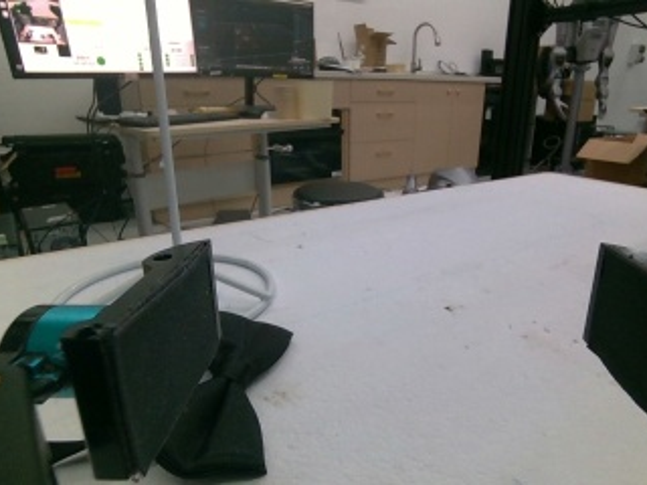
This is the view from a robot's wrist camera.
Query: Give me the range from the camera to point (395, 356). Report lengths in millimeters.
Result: 230
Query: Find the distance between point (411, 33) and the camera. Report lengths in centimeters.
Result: 333.7
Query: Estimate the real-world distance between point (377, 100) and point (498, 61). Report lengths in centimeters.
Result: 139.2
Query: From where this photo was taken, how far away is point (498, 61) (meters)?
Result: 3.591
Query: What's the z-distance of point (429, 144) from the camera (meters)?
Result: 3.308
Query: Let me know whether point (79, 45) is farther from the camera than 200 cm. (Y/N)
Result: N
